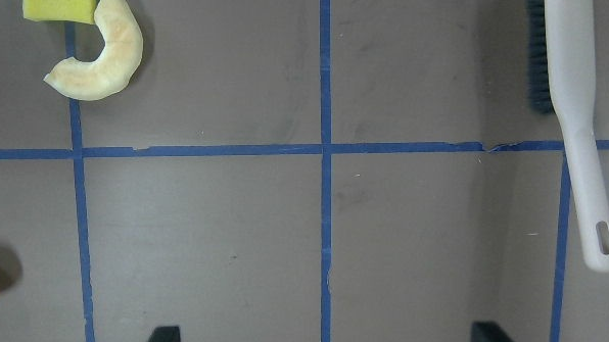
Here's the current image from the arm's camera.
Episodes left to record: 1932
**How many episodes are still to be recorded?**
1932 episodes

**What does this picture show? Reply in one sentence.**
A grey surface marked with a grid of blue lines holds a white-handled brush with dark bristles on the right and a pale yellow curved object beside part of a yellow-green item at the top left.

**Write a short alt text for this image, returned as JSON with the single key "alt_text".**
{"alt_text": "White-handled brush and a curved pale yellow object on a grey surface with blue grid lines"}

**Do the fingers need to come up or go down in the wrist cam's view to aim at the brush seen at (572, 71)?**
up

